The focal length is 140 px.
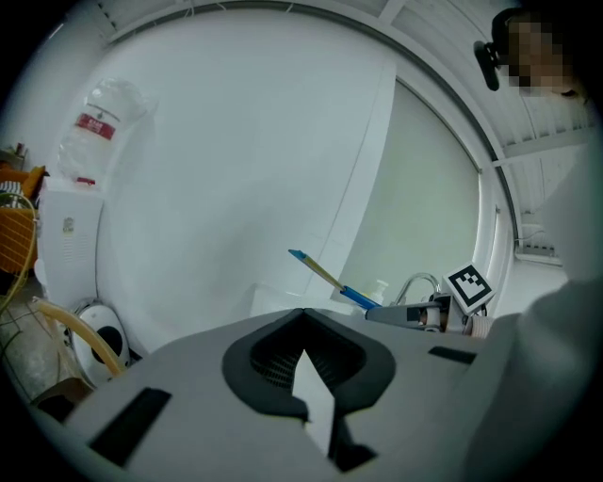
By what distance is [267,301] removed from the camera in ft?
1.26

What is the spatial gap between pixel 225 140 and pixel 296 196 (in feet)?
1.00

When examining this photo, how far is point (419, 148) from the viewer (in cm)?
66.8

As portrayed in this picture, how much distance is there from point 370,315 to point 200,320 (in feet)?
1.77

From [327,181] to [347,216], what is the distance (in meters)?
0.14

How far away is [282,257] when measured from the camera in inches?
17.11

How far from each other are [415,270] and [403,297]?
0.39 m

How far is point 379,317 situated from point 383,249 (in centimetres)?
57.5

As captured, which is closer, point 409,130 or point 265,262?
point 265,262

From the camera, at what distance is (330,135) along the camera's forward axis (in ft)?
1.40

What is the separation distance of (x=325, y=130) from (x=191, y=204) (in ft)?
1.69

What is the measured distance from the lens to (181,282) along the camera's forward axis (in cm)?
38.6

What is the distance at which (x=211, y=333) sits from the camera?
2.51 inches

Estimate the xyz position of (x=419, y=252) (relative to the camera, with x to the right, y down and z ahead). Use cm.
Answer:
(71.6, 6.9, 71.3)

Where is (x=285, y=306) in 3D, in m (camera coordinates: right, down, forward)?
(-0.048, 0.194, 0.400)

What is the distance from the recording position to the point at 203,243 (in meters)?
0.39

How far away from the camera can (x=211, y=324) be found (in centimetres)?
41.3

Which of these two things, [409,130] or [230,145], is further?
[409,130]

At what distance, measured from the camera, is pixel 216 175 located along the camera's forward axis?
0.38 metres

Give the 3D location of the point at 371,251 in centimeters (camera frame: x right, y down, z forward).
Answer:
(34.4, 5.1, 65.1)
